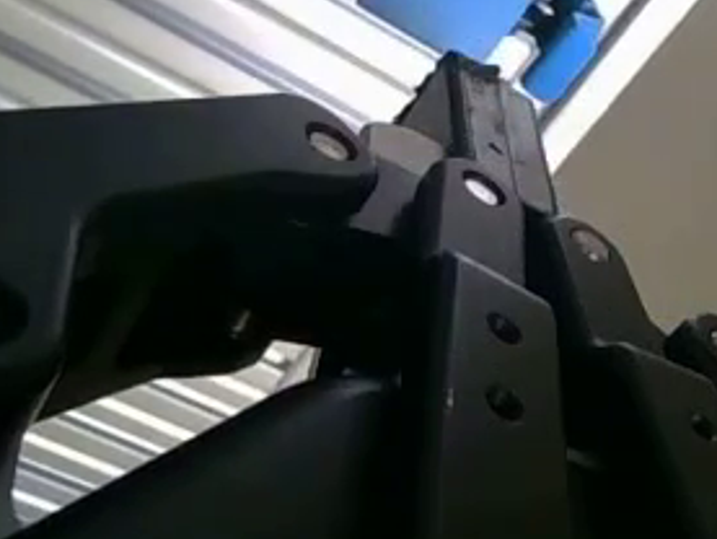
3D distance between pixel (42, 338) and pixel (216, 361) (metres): 0.035
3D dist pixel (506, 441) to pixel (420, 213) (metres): 0.040
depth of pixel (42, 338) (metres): 0.074
